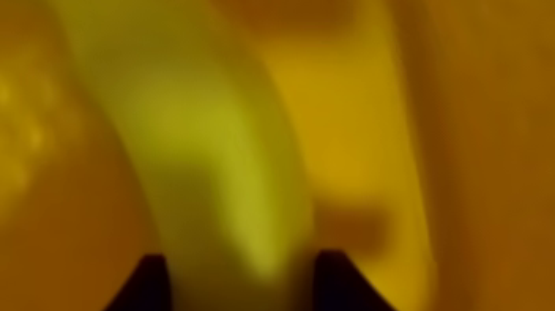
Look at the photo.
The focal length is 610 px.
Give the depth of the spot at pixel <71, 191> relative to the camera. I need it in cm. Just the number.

20.7

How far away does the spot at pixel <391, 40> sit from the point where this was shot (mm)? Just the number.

217

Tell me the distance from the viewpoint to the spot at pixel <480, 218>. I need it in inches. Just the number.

8.0

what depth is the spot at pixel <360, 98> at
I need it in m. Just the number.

0.220

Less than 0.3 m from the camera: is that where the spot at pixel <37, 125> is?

yep

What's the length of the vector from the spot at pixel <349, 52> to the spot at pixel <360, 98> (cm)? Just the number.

1.7

